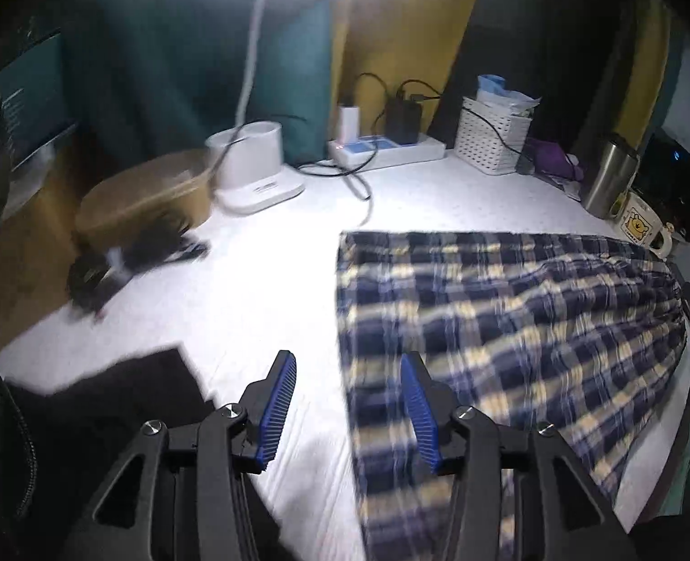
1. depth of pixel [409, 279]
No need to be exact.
22 cm
